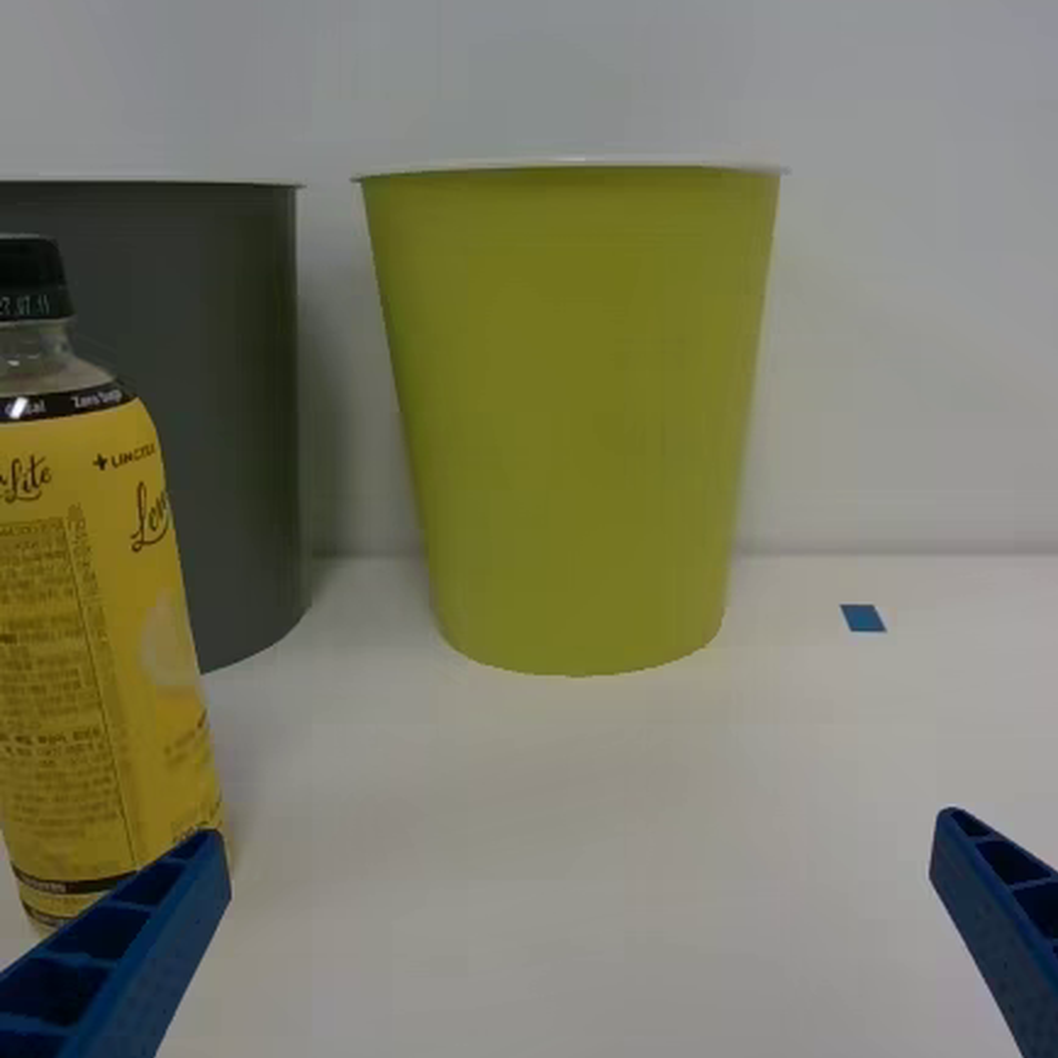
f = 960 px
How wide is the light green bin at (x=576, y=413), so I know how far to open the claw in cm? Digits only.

17.1

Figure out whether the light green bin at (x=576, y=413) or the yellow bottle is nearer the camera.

yellow bottle

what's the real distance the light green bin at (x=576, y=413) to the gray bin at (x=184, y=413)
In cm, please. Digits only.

17.4

